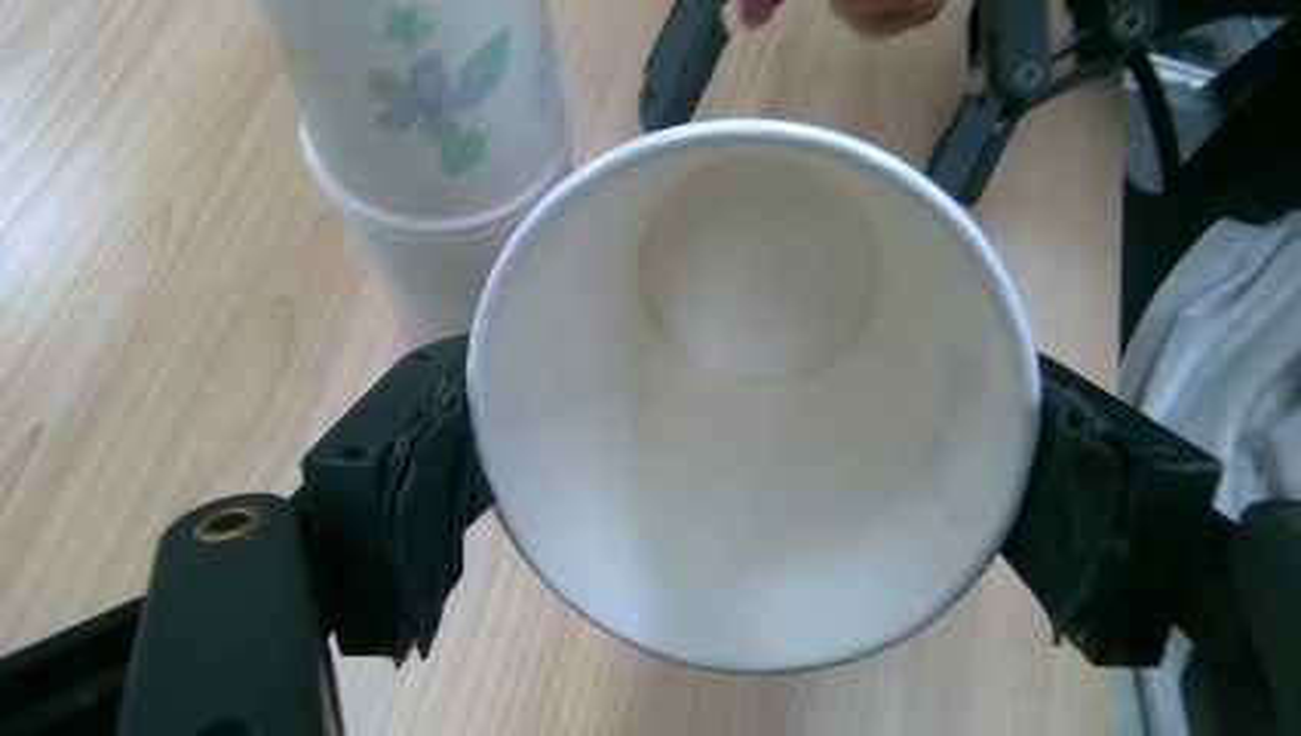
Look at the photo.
How about the white paper cup at 756,375, does it exceed 4.1 centimetres across? (Y/N)
Y
